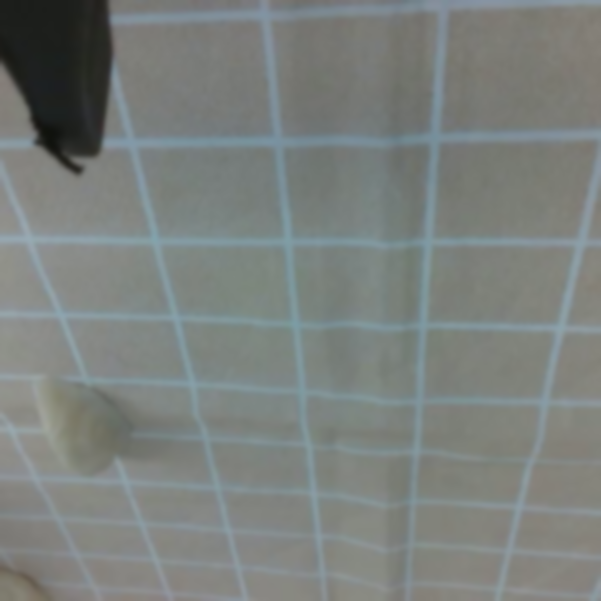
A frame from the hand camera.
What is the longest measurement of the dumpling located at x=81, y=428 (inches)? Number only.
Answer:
2.1
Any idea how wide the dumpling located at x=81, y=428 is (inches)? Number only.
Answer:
1.3
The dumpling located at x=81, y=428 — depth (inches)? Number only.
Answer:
13.9
